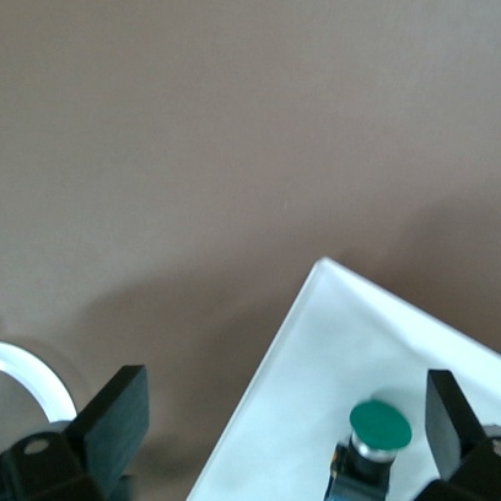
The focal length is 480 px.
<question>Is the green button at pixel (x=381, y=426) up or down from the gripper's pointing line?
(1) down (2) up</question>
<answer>(1) down</answer>
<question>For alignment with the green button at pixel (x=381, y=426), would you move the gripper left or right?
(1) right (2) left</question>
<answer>(1) right</answer>
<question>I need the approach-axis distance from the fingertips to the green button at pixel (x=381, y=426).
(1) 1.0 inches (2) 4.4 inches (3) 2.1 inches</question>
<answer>(2) 4.4 inches</answer>
